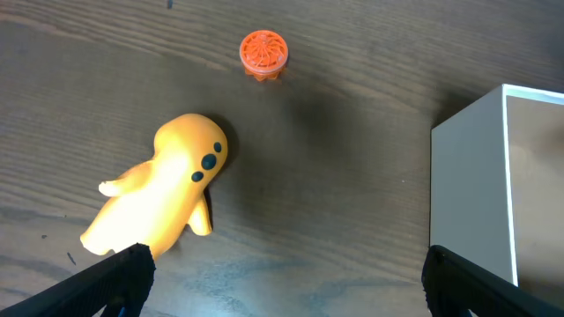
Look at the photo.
- the small round orange ridged cap sideways distance from gripper: 2.2cm left.
- left or right the yellow figure toy: Left.
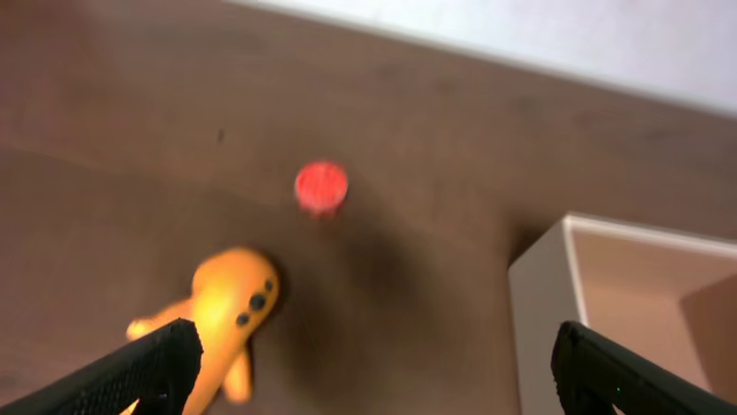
- the small orange toy at x=228, y=304 sideways distance from gripper: 9.8cm left.
